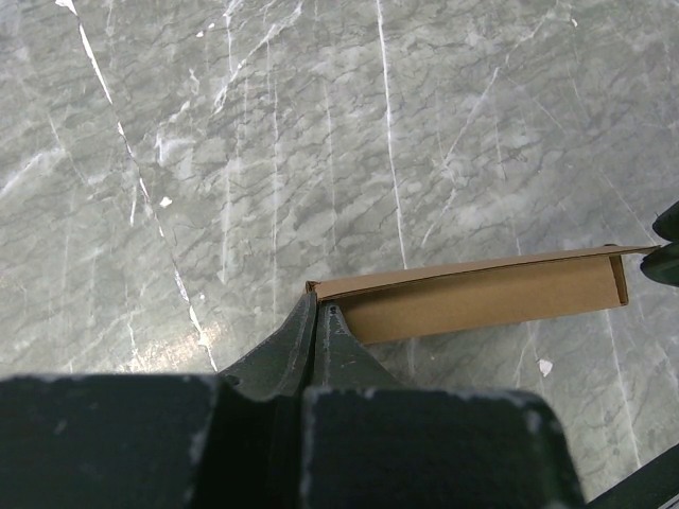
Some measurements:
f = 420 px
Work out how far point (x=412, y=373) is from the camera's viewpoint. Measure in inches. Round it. 9 in
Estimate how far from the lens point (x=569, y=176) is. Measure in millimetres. 280 mm
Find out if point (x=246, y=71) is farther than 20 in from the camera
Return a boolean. false
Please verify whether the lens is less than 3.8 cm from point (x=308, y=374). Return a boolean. false
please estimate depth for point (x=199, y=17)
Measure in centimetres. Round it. 28 cm
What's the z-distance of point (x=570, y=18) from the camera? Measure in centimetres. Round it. 32 cm
